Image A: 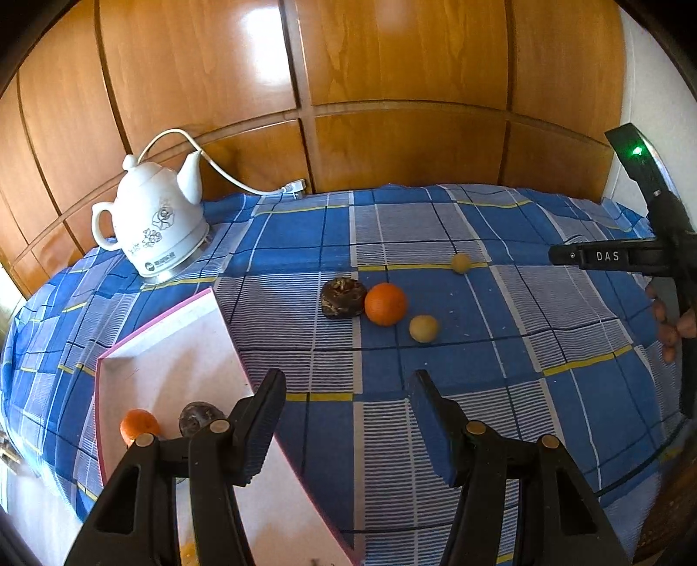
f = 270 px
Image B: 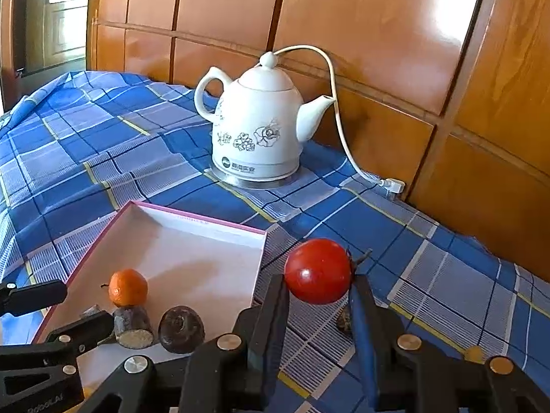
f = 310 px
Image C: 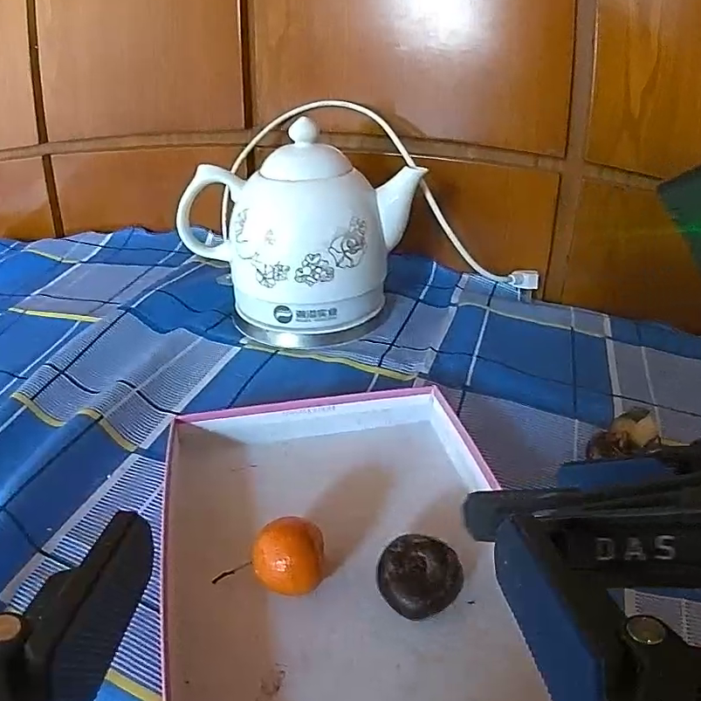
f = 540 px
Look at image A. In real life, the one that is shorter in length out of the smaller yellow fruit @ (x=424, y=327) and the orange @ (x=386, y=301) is the smaller yellow fruit.
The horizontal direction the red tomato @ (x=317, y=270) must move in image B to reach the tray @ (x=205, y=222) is left.
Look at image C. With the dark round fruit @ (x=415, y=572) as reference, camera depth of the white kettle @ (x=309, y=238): farther.
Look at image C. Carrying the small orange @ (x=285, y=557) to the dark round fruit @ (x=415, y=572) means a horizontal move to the right in the frame.
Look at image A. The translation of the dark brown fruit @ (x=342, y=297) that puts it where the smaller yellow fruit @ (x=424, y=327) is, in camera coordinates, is 7.3 cm to the right, 2.6 cm down and 2.7 cm back.
